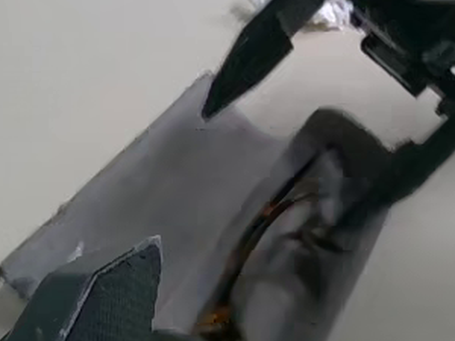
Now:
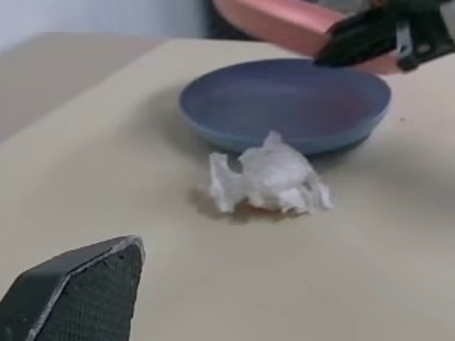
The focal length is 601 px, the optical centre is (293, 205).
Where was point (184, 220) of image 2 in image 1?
[227, 23]
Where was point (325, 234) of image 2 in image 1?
[349, 45]
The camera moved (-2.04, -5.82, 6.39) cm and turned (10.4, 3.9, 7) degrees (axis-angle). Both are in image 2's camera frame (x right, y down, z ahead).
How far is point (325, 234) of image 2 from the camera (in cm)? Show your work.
Match in image 1: (349, 45)
Lens distortion: small
With the camera's turn undone = (349, 45) rotated by (-10.4, -3.9, -7) degrees = (294, 155)
Disparity in y = 155 - 234 = -79 px
Pixels from centre = 155 - 205 = -50 px
Depth = (focal length * move down - pixels from centre * move ahead) / disparity = (601 * (-5.82) - (-50) * 6.39) / (-79) = (-3497.82 - (-319.5)) / (-79) = -3178.32 / (-79) = 40.2 cm
